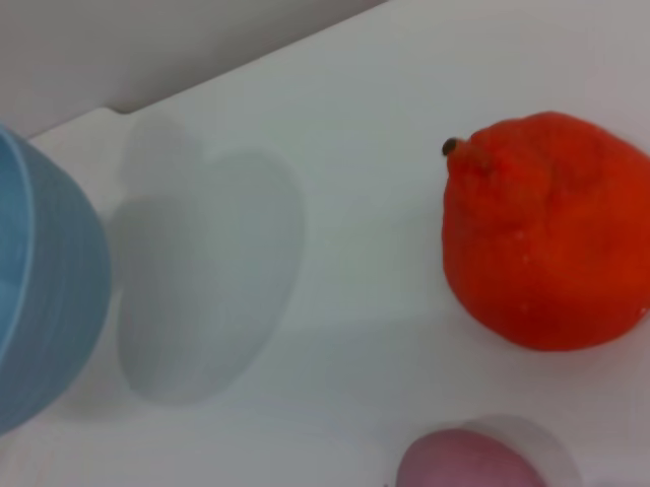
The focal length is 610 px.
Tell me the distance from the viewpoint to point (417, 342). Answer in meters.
Approximately 0.28 meters.
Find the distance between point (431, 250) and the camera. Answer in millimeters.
Approximately 290 millimeters.
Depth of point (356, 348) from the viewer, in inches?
Approximately 11 inches.
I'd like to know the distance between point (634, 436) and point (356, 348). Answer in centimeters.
Approximately 12 centimeters.
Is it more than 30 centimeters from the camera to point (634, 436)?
No.
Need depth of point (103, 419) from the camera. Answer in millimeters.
Approximately 369 millimeters.
